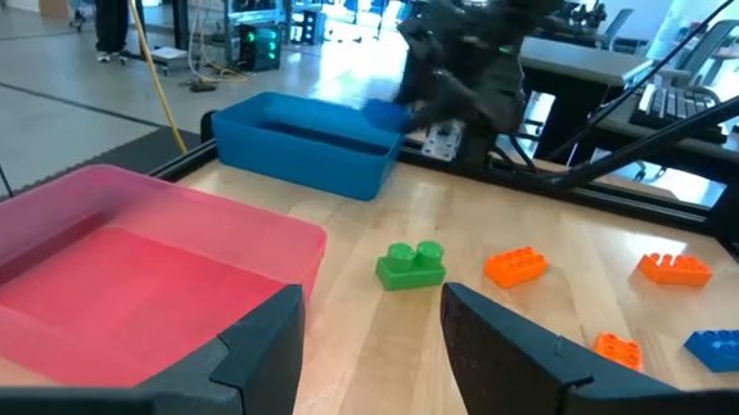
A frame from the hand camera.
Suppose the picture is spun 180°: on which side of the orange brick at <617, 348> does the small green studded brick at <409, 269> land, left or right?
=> right
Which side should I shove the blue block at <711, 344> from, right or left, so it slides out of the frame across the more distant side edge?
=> right
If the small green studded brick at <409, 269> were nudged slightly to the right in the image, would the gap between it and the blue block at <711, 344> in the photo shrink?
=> yes
